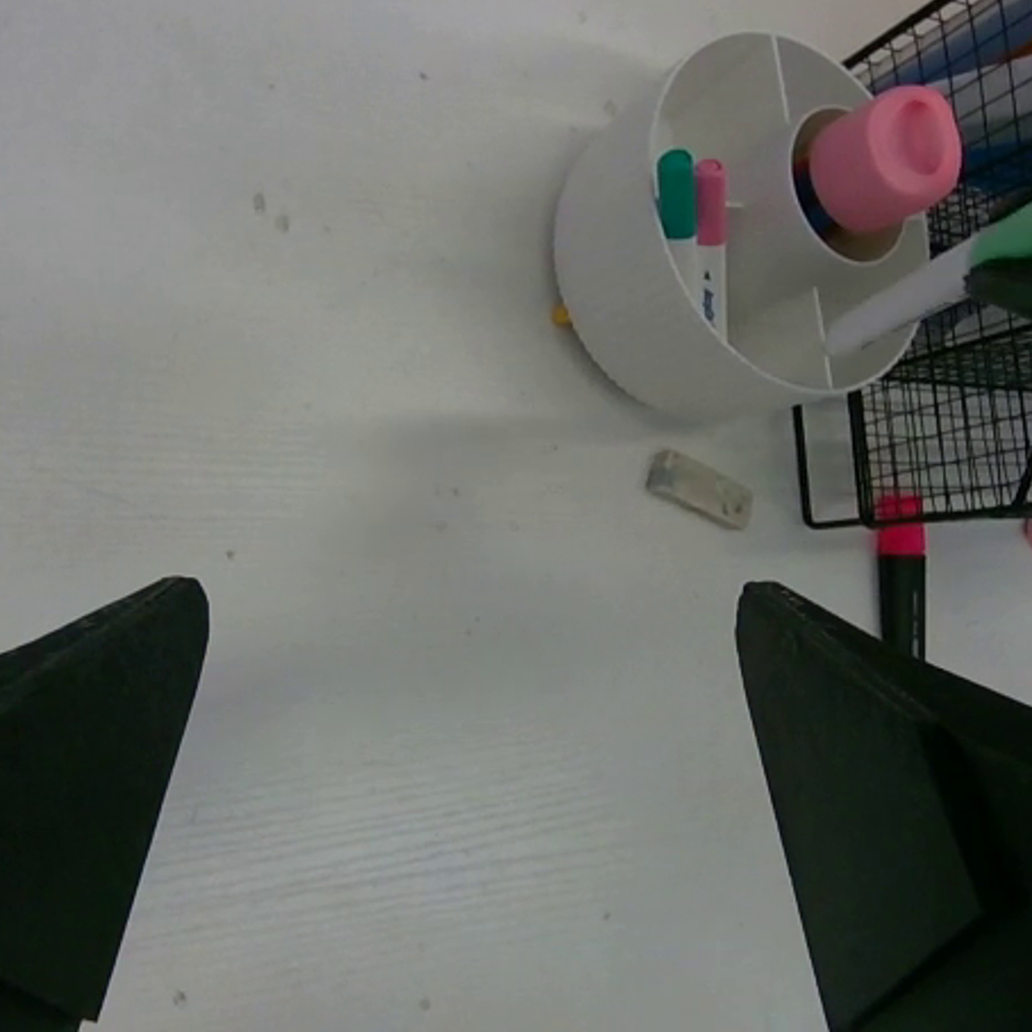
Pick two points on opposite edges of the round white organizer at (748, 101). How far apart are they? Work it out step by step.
Actual span ≈ 13.0 cm
Edges: (661, 81), (809, 401)
Apparent span = √((809 - 661)² + (401 - 81)²) = 353 px
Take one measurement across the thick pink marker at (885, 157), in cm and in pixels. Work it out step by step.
Actual span ≈ 3.9 cm
Edges: (860, 107), (913, 212)
Apparent span = √((913 - 860)² + (212 - 107)²) = 118 px
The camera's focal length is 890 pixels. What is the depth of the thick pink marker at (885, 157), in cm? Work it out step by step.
Depth = focal length · actual span / apparent span = 890 · 3.9 / 118 = 29.4 cm
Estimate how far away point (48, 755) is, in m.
0.10
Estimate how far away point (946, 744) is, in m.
0.08
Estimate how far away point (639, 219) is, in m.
0.32
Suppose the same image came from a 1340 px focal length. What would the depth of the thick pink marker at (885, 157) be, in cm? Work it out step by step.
Depth = focal length · actual span / apparent span = 1340 · 3.9 / 118 = 44.3 cm
